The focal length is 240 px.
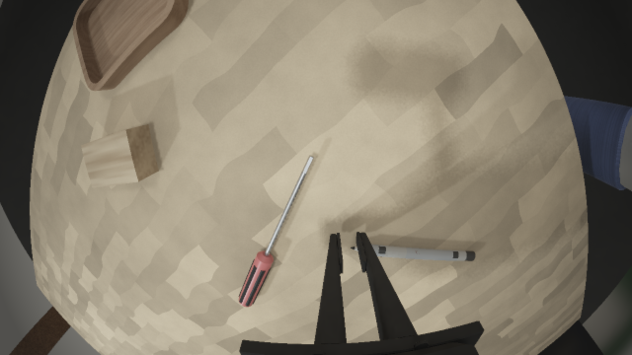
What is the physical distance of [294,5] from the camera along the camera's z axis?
0.11 meters

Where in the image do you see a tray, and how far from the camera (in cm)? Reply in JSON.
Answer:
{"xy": [118, 34], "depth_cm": 11.2}

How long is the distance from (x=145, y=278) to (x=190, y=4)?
0.24 meters

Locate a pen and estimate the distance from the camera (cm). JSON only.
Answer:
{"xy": [422, 253], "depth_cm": 14.8}

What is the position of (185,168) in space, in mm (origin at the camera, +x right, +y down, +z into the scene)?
(-86, -6, 145)

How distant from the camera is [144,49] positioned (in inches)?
4.47

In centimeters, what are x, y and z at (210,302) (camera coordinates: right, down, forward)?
(-9.4, 11.2, 18.5)

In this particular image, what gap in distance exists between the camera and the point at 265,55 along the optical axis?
0.396 feet

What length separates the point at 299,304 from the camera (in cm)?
17.7

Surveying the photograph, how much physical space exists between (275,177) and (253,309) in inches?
4.84

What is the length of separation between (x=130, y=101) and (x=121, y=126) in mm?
22

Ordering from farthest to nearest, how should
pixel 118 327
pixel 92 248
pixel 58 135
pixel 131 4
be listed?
pixel 118 327, pixel 92 248, pixel 58 135, pixel 131 4

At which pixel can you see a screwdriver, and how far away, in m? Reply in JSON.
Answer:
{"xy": [265, 257], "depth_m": 0.151}

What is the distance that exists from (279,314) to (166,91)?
0.19 meters

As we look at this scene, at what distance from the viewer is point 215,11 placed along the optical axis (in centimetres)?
11.2

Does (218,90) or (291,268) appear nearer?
(218,90)

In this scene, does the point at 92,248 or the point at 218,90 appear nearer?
the point at 218,90

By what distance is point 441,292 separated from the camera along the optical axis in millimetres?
168

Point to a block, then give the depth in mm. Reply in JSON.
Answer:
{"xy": [120, 158], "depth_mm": 121}

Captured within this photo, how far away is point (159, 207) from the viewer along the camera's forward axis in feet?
0.51

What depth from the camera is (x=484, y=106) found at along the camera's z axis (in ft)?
0.40
